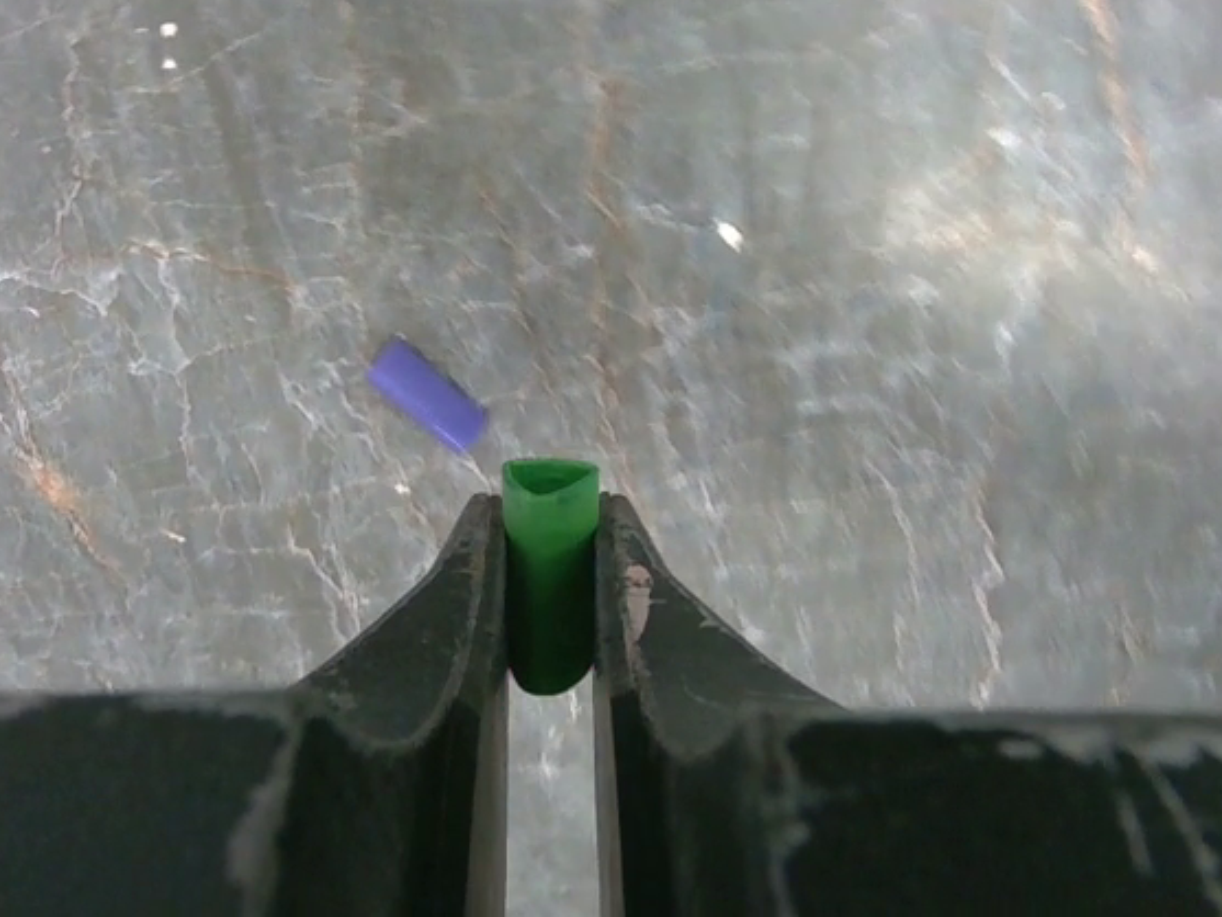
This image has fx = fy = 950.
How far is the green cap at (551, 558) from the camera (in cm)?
12.5
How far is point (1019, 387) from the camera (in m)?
0.213
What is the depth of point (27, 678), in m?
0.301
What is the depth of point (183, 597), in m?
0.277
